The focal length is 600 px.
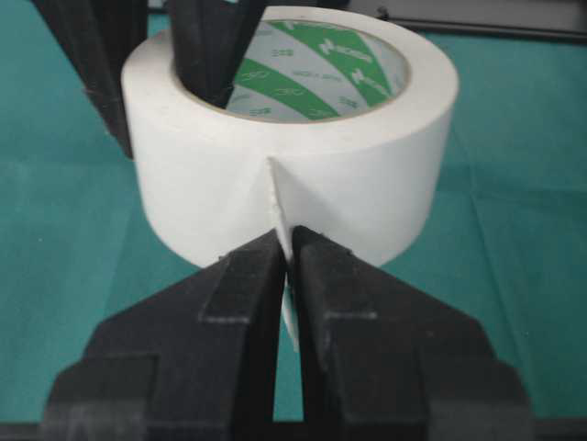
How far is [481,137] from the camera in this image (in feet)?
1.679

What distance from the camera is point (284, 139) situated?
145mm

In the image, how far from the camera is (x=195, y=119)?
151 millimetres

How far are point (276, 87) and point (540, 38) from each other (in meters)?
0.519

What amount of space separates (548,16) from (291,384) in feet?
1.852

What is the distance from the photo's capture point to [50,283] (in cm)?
37.8

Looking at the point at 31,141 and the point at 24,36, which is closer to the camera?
the point at 31,141

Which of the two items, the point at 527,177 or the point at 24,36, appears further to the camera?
the point at 24,36

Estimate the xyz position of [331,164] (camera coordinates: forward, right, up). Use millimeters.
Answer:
(144, 10, 15)

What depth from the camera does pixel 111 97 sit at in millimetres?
193

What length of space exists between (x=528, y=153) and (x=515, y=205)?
0.232ft

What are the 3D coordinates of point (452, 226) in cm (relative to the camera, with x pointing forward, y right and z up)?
(43.2, 11.8, 0.2)

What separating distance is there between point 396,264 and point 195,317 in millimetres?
331

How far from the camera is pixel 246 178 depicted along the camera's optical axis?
0.147 m

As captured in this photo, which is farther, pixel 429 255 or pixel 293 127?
pixel 429 255

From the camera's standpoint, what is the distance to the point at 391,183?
15.7cm

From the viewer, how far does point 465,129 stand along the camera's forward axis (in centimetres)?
52.0
